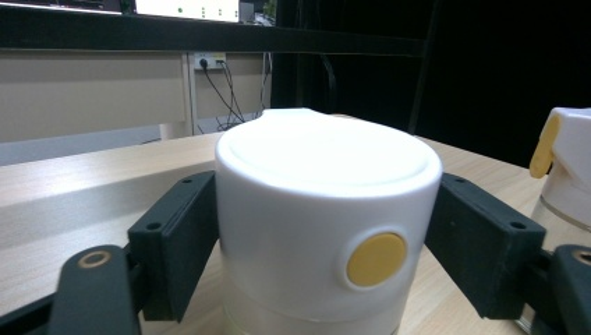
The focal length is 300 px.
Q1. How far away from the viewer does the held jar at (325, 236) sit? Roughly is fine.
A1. 6 centimeters

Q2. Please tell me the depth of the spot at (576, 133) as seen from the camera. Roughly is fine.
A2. 14 centimeters

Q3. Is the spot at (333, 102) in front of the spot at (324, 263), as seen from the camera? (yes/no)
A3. no

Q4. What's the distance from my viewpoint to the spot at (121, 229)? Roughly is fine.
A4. 26 centimeters

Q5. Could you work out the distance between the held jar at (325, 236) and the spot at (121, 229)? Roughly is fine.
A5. 25 centimeters

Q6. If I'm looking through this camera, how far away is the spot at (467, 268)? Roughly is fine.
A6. 8 centimeters

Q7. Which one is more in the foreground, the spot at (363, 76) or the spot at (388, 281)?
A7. the spot at (388, 281)

